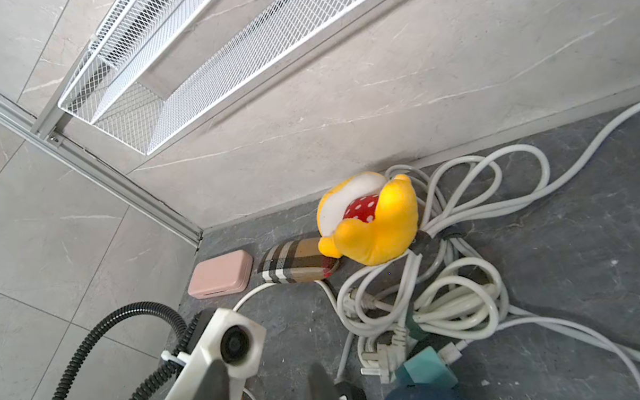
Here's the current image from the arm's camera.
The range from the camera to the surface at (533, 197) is 418 millimeters.
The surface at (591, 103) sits 453 millimeters from the camera.
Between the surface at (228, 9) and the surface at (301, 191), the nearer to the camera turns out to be the surface at (228, 9).
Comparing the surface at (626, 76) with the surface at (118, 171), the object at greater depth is the surface at (118, 171).
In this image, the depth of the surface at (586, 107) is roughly 455 millimeters.
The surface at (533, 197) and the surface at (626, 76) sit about 158 millimeters from each other.
